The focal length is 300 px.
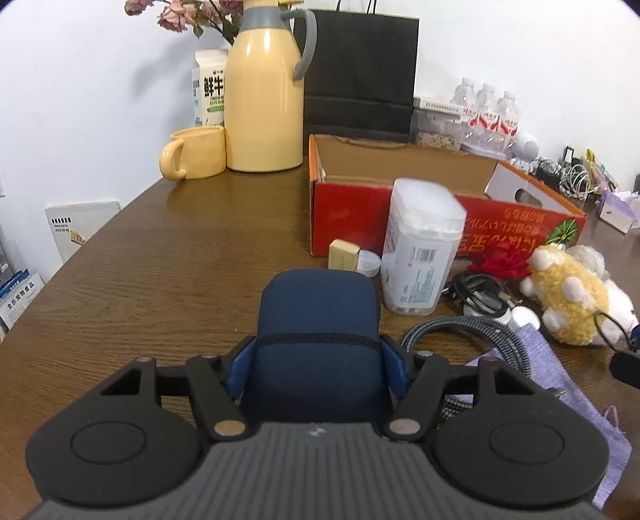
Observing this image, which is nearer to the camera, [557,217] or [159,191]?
[557,217]

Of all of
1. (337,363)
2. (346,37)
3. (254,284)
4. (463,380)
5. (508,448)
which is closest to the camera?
(508,448)

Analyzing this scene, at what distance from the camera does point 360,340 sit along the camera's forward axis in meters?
0.124

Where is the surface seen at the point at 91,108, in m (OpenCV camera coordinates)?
(-0.680, -0.474, 0.600)

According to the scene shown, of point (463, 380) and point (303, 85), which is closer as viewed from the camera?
point (463, 380)

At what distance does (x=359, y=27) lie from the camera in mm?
453

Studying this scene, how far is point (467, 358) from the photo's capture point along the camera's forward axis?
0.580 ft

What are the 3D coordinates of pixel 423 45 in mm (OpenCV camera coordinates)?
(251, -531, 540)

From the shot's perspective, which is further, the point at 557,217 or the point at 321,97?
the point at 321,97

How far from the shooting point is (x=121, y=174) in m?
0.729

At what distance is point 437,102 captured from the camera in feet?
1.603

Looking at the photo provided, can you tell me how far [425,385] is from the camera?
0.078 m

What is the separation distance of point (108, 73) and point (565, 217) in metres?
1.042

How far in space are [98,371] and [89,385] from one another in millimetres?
14

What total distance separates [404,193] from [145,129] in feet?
2.568

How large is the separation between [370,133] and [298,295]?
53.4cm

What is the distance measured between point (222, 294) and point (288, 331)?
0.117 m

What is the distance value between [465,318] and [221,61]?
0.578 meters

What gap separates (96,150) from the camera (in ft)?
2.221

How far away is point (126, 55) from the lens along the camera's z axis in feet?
1.738

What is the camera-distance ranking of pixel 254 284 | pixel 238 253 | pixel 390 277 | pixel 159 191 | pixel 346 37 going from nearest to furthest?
pixel 390 277
pixel 254 284
pixel 238 253
pixel 159 191
pixel 346 37

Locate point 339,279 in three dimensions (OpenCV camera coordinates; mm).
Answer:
(10, 6, 144)

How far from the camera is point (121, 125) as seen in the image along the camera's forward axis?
2.114ft
